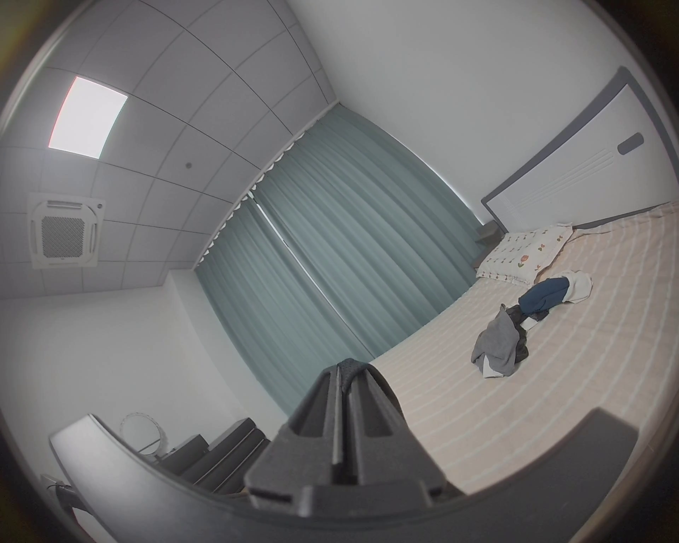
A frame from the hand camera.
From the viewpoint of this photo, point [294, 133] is 1.9m away.
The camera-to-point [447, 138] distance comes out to 1.0m.
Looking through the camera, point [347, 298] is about 1.9m away.
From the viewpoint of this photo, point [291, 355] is 2.1m away.
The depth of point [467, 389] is 0.5m.
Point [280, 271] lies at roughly 2.1m from the camera.
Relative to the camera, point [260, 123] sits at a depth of 1.5m.
